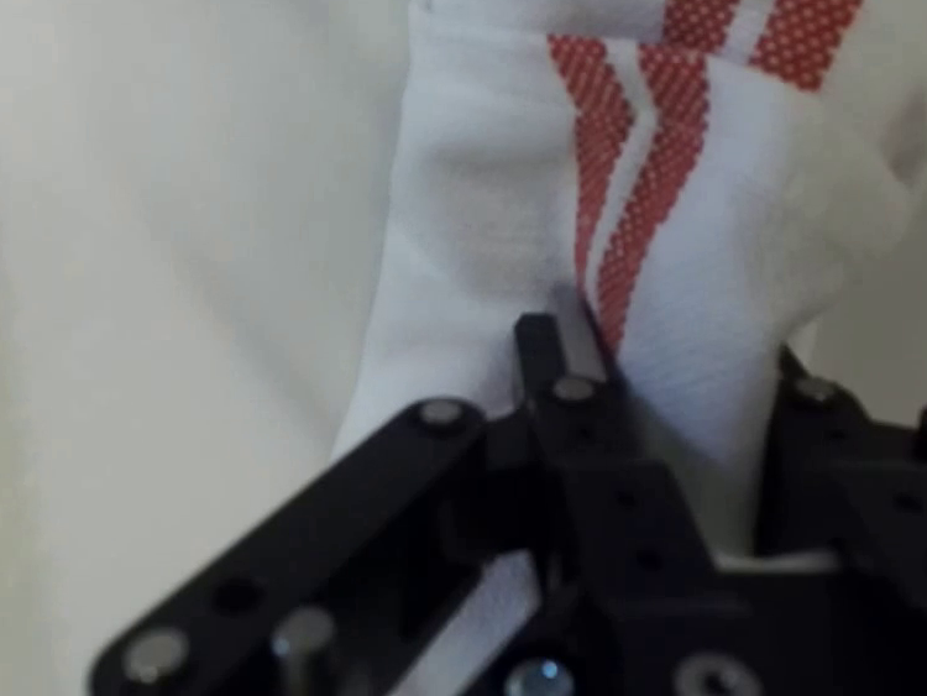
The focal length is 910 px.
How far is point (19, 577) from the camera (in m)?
0.218
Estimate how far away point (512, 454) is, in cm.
12.2
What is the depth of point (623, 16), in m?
0.147
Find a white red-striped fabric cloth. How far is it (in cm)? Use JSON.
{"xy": [700, 32], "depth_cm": 14.1}
